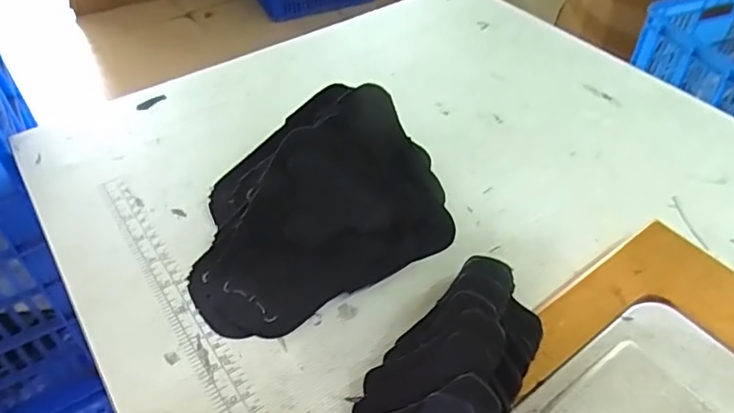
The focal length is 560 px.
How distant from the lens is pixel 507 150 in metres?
0.473

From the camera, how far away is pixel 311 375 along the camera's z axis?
0.336m

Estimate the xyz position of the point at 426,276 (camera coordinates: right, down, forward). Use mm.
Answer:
(41, 48, 384)

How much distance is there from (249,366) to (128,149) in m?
0.252

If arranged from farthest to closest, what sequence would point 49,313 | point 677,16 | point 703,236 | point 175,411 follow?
point 677,16 → point 49,313 → point 703,236 → point 175,411

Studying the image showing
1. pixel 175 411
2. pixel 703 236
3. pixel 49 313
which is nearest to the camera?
pixel 175 411

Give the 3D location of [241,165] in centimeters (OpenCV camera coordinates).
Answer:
(-10.0, -3.2, 44.1)

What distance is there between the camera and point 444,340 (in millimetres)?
302

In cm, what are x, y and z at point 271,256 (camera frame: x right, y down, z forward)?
(-6.6, 3.5, 38.6)

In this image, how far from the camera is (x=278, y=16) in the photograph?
2263mm

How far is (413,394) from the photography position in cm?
29.5

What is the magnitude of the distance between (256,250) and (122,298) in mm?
97

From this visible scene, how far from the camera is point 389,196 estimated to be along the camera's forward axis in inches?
15.50

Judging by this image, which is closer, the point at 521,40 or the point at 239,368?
the point at 239,368

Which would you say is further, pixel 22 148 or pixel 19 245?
pixel 19 245

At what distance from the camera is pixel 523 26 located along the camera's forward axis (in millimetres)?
610

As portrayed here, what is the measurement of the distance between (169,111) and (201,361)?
0.907 ft

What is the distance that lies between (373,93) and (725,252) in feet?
0.910

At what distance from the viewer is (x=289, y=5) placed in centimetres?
216.8

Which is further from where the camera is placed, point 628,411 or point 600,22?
point 600,22

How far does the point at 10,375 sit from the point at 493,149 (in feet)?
2.013

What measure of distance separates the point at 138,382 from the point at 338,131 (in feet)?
0.712

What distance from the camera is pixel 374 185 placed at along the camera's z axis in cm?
39.8
